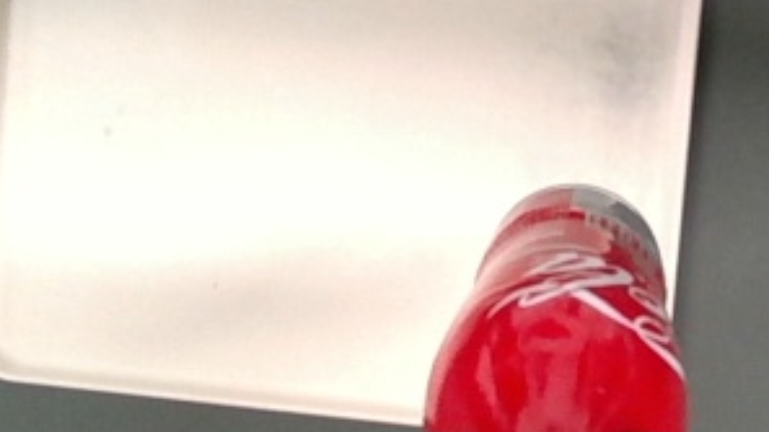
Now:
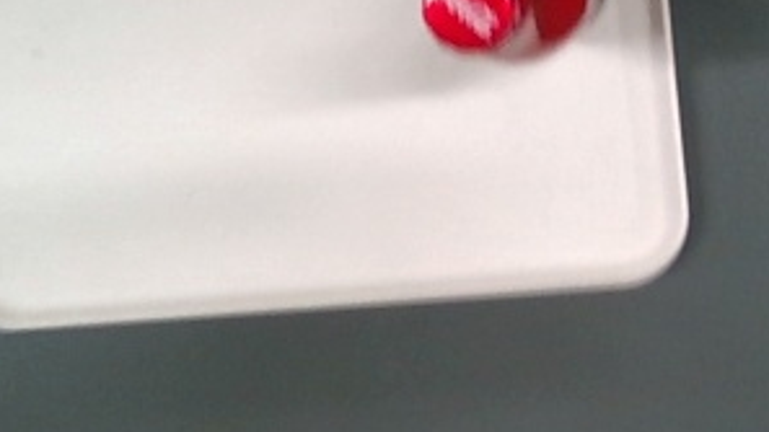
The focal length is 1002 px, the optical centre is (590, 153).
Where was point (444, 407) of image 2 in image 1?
out of view
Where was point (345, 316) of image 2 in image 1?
[330, 426]
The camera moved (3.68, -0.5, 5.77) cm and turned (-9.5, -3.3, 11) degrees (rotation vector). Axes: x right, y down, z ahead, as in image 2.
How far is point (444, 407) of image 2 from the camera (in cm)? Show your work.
In image 1: out of view, so can't triangulate
Depth by eye ~ 50.7 cm
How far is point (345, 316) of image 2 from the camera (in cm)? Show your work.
In image 1: (330, 426)
Lens distortion: small
With the camera's turn undone = (330, 426) rotated by (9.5, 3.3, -11) degrees = (437, 289)
Disparity in x = 437 - 345 = 92 px
Pixels from centre = 437 - 590 = -153 px
Depth = (focal length * move right - pixels from centre * move ahead) / disparity = (1002 * 3.68 - (-153) * 5.77) / 92 = (3687.36 - (-882.81)) / 92 = 4570.17 / 92 = 49.7 cm
